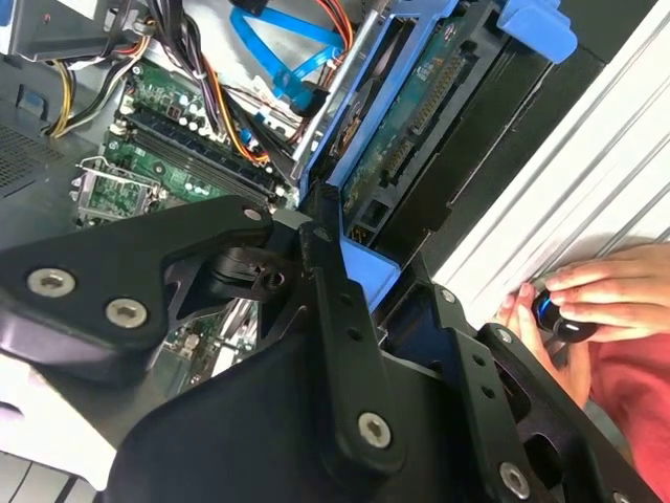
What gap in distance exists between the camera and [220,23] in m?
0.339

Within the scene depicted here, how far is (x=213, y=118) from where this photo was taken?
31.5 cm

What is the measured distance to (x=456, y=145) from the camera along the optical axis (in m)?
0.121

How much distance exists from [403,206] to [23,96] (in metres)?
0.392

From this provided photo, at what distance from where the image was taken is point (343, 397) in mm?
65

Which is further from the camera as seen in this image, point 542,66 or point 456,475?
point 542,66

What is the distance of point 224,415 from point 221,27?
35.6 centimetres

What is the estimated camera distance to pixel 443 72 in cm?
11.6

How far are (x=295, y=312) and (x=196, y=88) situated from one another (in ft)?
1.021

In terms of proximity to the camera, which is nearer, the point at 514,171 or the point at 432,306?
the point at 432,306

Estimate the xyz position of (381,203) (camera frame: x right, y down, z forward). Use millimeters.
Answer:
(16, -15, 134)

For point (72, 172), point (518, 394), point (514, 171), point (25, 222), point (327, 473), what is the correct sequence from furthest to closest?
point (72, 172) → point (25, 222) → point (514, 171) → point (518, 394) → point (327, 473)

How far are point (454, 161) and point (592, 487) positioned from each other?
0.281ft

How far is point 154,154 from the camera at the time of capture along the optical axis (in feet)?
1.209

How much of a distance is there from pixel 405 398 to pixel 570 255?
0.430 meters

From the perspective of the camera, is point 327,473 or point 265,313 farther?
point 265,313

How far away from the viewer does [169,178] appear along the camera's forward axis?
386 mm

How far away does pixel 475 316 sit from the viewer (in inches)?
18.90

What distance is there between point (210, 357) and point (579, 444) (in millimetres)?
409

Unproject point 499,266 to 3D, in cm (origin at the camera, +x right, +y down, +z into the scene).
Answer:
(18.0, 1.8, 44.7)

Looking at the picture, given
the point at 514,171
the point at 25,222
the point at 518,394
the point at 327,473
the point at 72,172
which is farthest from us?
the point at 72,172

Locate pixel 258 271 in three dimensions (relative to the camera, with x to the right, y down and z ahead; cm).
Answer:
(-1.9, 0.6, 10.6)

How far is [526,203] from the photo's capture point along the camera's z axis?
41.1cm
